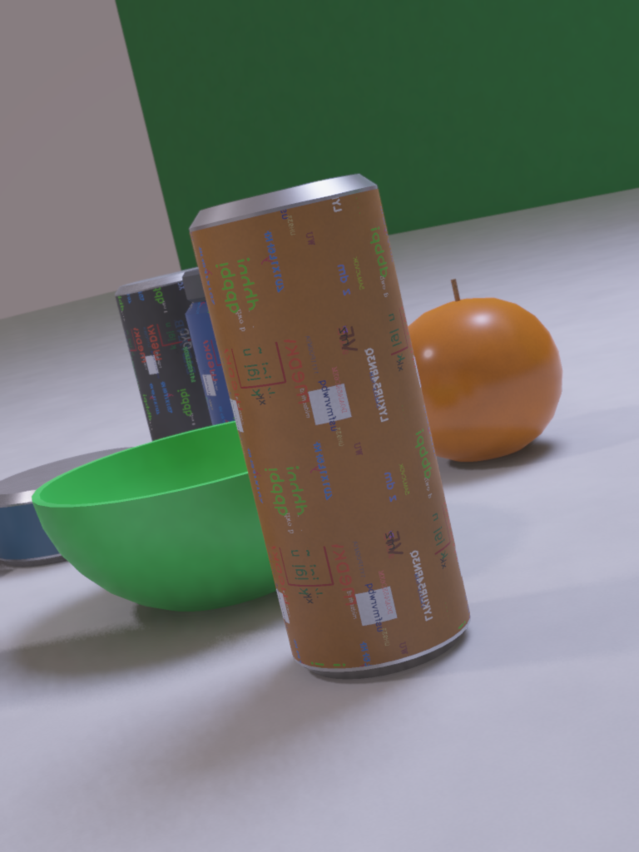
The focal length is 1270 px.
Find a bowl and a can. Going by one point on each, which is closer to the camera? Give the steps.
Bowl: at (166, 530), depth: about 41.0 cm
Can: at (333, 426), depth: about 33.4 cm
Comparison: 33.4 < 41.0
Answer: can
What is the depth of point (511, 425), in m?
0.55
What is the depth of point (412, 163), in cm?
411.3
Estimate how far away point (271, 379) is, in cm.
33.5
